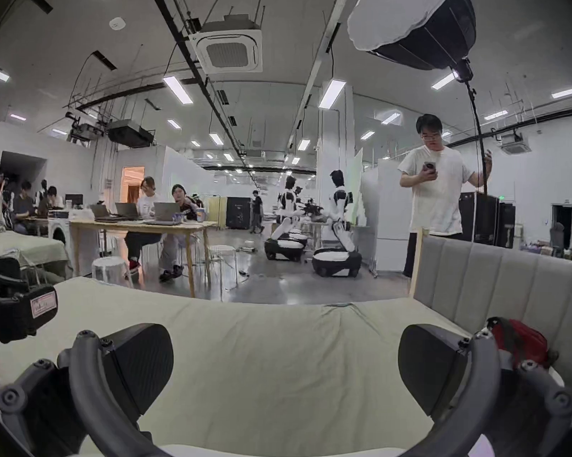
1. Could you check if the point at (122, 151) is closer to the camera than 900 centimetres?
yes
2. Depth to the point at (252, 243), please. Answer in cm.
roughly 484.9 centimetres
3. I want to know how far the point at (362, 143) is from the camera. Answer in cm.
roughly 766.3 centimetres
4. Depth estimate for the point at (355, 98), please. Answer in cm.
roughly 564.4 centimetres
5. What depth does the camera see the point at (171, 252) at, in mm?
roughly 2159 millimetres
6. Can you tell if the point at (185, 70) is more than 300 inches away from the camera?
no
